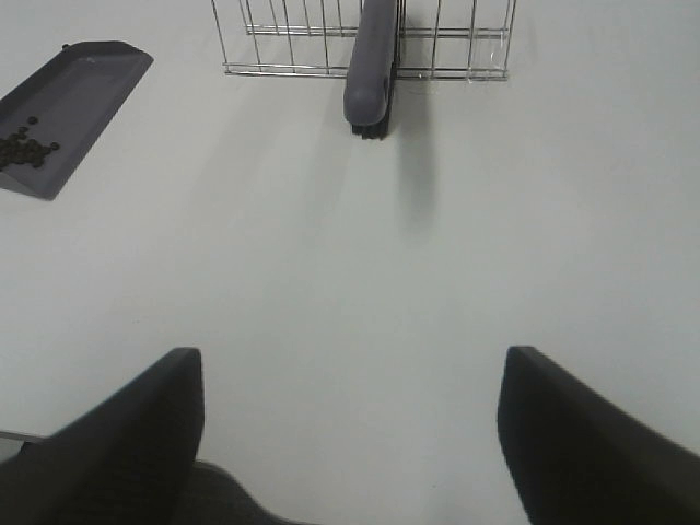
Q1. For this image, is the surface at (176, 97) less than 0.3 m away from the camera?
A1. No.

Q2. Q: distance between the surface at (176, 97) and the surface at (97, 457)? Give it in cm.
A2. I'd say 54.8 cm.

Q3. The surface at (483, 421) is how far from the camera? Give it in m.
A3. It's about 0.341 m away.

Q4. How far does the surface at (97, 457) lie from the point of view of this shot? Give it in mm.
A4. I'd estimate 75 mm.

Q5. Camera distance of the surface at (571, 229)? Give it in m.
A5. Depth: 0.433 m.

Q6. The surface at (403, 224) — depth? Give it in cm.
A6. I'd estimate 44.6 cm.

